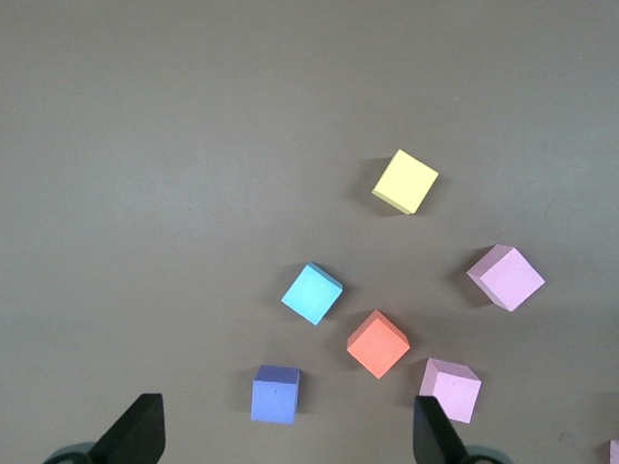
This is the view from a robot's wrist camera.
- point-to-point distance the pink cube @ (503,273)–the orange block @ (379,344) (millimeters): 188
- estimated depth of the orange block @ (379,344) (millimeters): 574
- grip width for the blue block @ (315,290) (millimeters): 58
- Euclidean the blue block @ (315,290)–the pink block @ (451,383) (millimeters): 224
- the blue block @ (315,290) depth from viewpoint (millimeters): 574
